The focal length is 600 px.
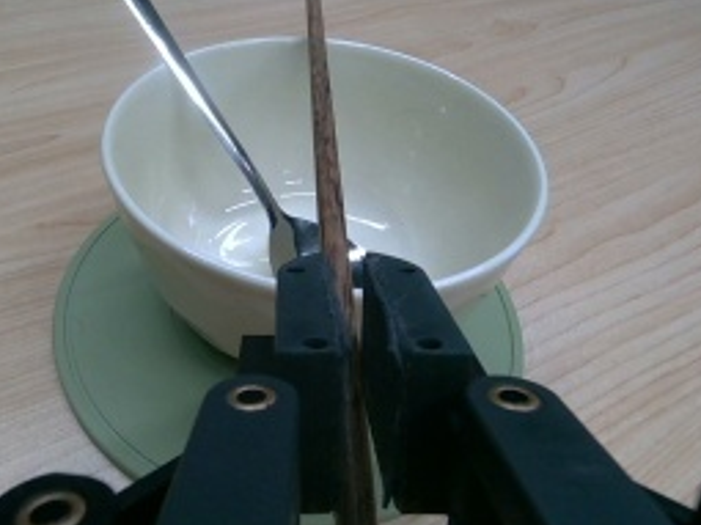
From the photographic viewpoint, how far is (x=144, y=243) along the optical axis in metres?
0.135

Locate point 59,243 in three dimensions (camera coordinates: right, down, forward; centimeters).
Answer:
(-11.0, -0.7, 21.4)

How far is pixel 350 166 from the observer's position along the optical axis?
0.222m

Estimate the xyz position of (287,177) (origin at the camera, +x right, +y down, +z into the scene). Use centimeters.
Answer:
(-2.4, -3.1, 22.0)

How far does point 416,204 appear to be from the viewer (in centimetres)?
21.6

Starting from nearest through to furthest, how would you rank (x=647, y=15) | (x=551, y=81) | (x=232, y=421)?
1. (x=232, y=421)
2. (x=551, y=81)
3. (x=647, y=15)

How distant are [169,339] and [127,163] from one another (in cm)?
5.9

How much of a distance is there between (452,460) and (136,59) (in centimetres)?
30.8

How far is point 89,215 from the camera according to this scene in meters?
0.227

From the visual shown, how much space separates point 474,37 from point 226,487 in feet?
1.299

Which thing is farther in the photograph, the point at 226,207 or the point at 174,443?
the point at 226,207

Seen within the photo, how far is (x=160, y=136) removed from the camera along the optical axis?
182 mm

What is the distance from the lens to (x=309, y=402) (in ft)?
0.244

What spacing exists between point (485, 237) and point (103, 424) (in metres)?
0.124

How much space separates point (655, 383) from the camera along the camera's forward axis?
215mm

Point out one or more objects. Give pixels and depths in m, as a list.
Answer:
- pale green round coaster (116, 366): 0.177 m
- single wooden chopstick (328, 177): 0.134 m

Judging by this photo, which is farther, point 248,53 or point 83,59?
point 83,59

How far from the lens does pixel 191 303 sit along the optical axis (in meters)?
0.144
